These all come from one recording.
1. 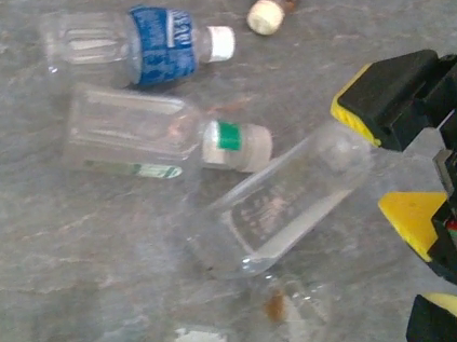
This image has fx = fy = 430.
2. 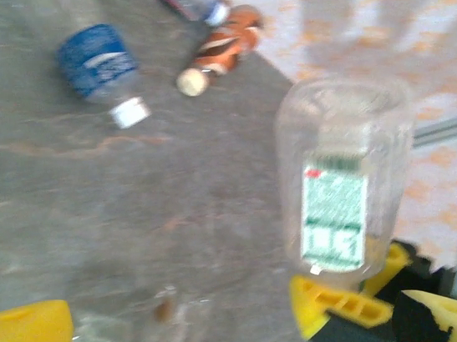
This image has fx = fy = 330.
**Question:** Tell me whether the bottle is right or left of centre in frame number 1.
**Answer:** Left.

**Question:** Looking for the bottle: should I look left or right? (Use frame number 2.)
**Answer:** Right.

